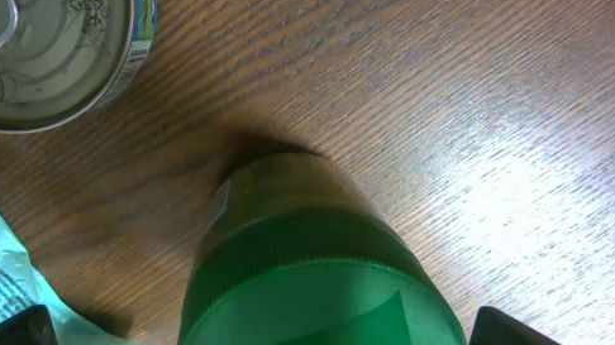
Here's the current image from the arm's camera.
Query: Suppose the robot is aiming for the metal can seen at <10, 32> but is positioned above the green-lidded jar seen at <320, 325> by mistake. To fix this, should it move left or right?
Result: left
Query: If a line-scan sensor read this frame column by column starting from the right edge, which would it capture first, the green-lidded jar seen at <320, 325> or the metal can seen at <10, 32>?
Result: the green-lidded jar
